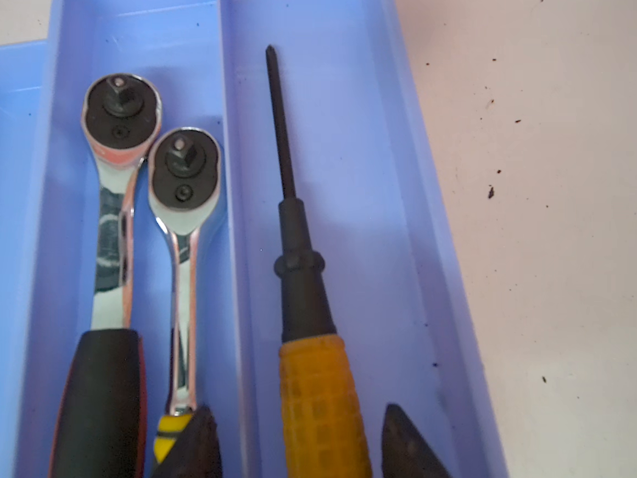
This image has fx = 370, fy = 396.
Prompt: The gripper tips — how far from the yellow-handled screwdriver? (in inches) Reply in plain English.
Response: The gap is 0.8 inches.

